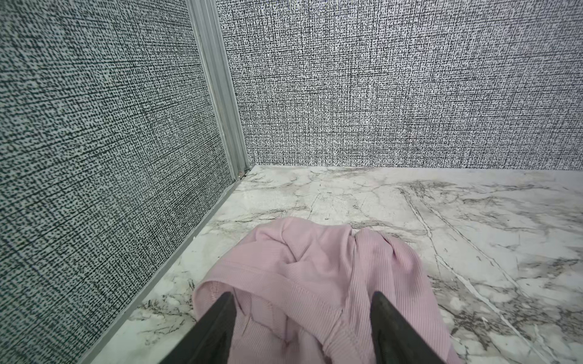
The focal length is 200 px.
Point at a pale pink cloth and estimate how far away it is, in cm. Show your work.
Pixel: (315, 271)
Edges: (194, 290), (432, 290)
Apparent size = 432 − 194 = 238 px
Actual size ≈ 23.4 cm
Distance from the camera = focal length × actual size ÷ apparent size = 200 × 23.4 ÷ 238 = 19.7 cm
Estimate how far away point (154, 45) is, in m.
0.33
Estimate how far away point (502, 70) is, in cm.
37.8
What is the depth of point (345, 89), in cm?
44.3
